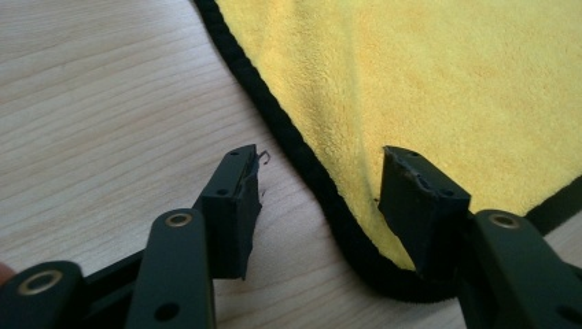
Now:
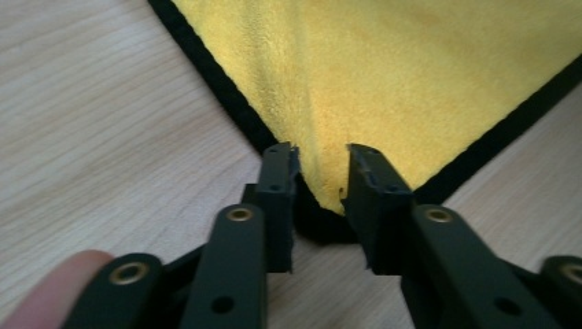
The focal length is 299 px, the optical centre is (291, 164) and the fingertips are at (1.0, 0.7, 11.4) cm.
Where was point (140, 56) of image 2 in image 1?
[175, 86]
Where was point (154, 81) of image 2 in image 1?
[184, 114]
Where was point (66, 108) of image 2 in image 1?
[93, 133]
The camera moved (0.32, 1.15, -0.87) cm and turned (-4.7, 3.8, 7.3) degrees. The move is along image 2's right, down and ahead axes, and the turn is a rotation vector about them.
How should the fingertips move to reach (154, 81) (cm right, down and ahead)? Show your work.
Match in image 1: (184, 114)
Lens distortion: small
With the camera's turn undone = (184, 114) rotated by (4.7, -3.8, -7.3) degrees = (152, 103)
Parallax in y = 103 - 81 = 22 px
Pixels from centre = 103 - 164 = -61 px
Depth = (focal length × move down - pixels from centre × move ahead) / parallax = (299 × 1.15 - (-61) × (-0.87)) / 22 = (343.85 - 53.07) / 22 = 290.78 / 22 = 13.2 cm
Right of the camera = (x - centre x) × depth / focal length = (154 - 291) × 13.2 / 299 = -6.0 cm
Down from the camera = (y - centre y) × depth / focal length = (81 - 164) × 13.2 / 299 = -3.7 cm
From the fingertips = (right, down, depth) - fingertips = (-6.0, -3.7, 13.2) - (1.0, 0.7, 11.4) = (-7.0, -4.4, 1.8) cm
Is that point where the fingertips would close? no
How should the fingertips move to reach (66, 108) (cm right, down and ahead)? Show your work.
Match in image 1: (93, 133)
Lens distortion: small
With the camera's turn undone = (93, 133) rotated by (4.7, -3.8, -7.3) degrees = (57, 134)
Parallax in y = 134 - 108 = 26 px
Pixels from centre = 134 - 164 = -30 px
Depth = (focal length × move down - pixels from centre × move ahead) / parallax = (299 × 1.15 - (-30) × (-0.87)) / 26 = (343.85 - 26.1) / 26 = 317.75 / 26 = 12.2 cm
Right of the camera = (x - centre x) × depth / focal length = (66 - 291) × 12.2 / 299 = -9.2 cm
Down from the camera = (y - centre y) × depth / focal length = (108 - 164) × 12.2 / 299 = -2.3 cm
From the fingertips = (right, down, depth) - fingertips = (-9.2, -2.3, 12.2) - (1.0, 0.7, 11.4) = (-10.2, -3.0, 0.8) cm
Is that point where the fingertips would close? no
